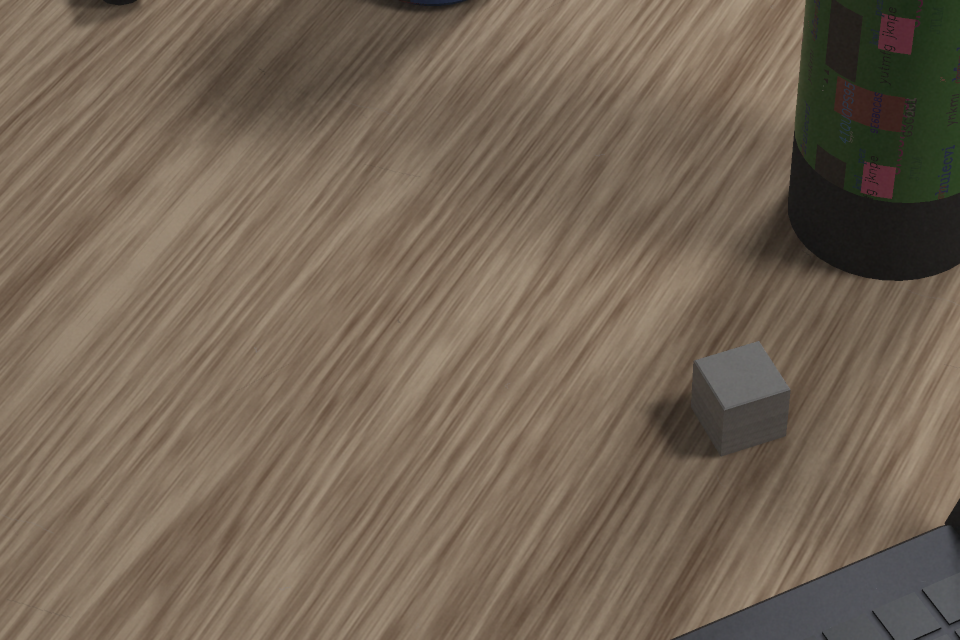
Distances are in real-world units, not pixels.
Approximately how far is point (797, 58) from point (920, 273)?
133mm

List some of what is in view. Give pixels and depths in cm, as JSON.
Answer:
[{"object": "cube", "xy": [740, 398], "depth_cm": 84.7}]

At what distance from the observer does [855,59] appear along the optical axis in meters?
0.85

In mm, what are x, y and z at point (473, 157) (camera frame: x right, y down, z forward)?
(-3, -64, 974)

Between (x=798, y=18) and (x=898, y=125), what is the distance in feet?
0.57

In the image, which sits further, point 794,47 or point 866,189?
point 794,47

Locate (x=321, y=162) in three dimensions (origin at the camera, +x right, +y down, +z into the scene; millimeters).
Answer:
(-63, -62, 974)

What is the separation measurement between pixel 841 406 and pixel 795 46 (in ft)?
0.66

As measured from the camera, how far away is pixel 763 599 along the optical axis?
32.23 inches

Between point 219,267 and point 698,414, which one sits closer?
point 698,414

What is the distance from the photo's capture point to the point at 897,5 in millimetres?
829

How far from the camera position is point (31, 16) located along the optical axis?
104.3 centimetres

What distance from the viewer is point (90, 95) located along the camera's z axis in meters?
1.01

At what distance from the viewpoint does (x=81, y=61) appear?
102.1 cm

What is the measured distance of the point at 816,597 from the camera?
2.637 ft

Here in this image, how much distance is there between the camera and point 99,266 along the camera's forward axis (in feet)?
3.07

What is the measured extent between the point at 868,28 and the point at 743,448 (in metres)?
0.15

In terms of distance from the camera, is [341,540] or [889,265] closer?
[341,540]
